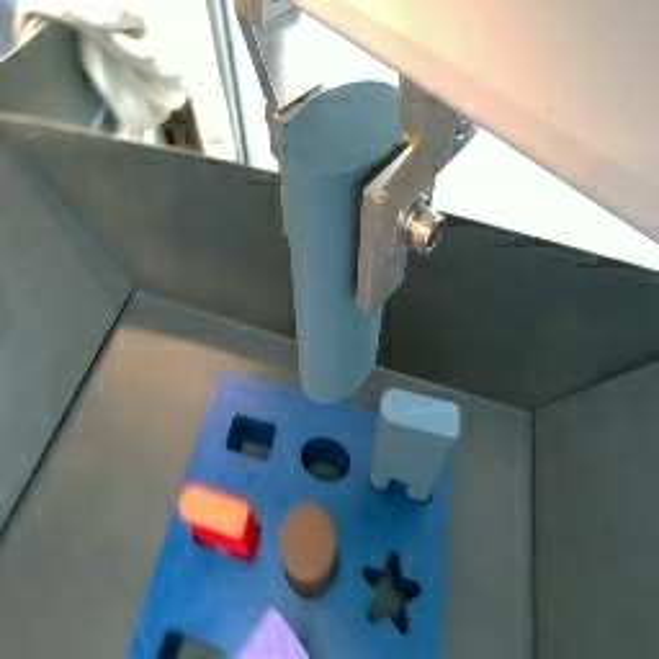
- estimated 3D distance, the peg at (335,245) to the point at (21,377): 16.9 inches
